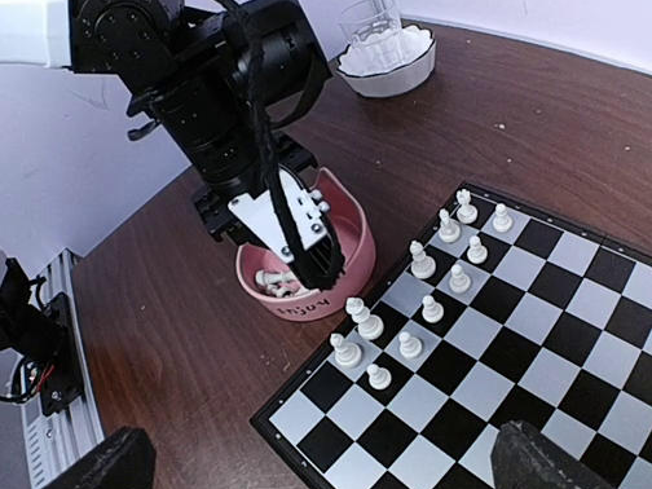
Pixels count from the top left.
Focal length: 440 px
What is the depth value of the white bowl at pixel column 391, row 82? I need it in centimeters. I'd say 52 cm.
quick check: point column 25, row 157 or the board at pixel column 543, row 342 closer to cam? The board at pixel column 543, row 342 is closer.
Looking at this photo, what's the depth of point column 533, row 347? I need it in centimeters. Depth: 27 cm.
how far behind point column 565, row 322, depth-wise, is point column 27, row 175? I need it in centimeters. 30 cm farther.
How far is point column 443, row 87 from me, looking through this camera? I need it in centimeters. I'd estimate 52 cm.
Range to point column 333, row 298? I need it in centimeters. Point column 333, row 298 sits about 36 cm away.
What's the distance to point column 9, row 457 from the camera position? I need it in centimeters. Somewhere near 40 cm.
